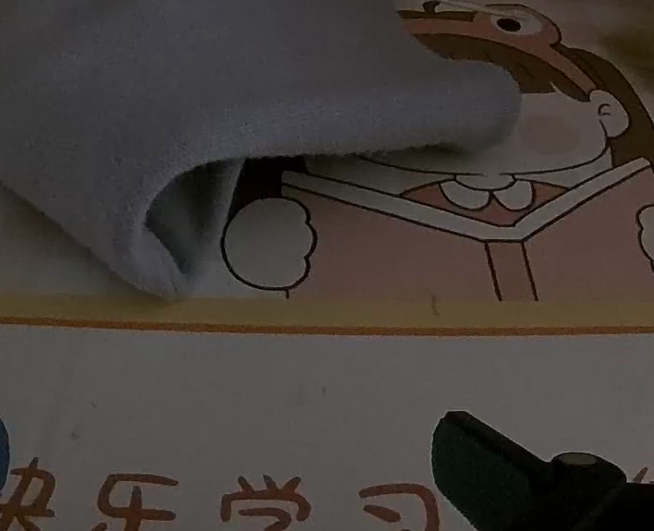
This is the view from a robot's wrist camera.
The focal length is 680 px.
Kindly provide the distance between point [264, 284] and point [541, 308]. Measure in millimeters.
96
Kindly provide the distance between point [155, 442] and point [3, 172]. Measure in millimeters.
119
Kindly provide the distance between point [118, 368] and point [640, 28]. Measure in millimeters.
332
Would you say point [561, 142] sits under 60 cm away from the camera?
yes
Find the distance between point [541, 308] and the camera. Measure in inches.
9
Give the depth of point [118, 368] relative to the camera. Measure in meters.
0.21
